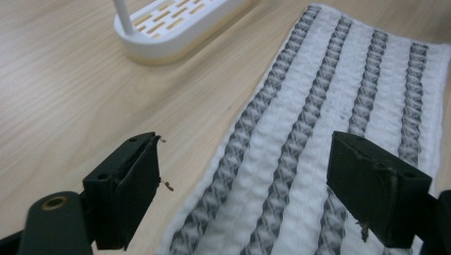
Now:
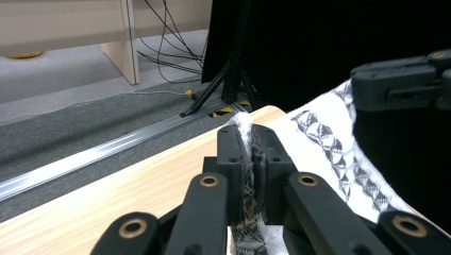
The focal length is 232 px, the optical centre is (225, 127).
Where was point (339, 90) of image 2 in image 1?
moved
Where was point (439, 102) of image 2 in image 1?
moved
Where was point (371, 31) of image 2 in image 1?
out of view
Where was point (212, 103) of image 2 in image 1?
out of view
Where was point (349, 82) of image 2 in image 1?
moved
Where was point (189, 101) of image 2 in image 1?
out of view
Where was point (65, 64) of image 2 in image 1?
out of view
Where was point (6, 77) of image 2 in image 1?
out of view
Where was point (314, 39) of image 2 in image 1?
out of view
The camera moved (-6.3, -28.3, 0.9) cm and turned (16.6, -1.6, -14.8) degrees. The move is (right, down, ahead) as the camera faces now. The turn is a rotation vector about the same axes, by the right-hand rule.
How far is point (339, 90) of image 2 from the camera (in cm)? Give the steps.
In image 1: it moved, so can't triangulate
Depth by eye ≈ 15.5 cm
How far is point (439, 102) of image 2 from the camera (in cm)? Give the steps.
In image 1: it moved, so can't triangulate
Depth by eye ≈ 12.8 cm
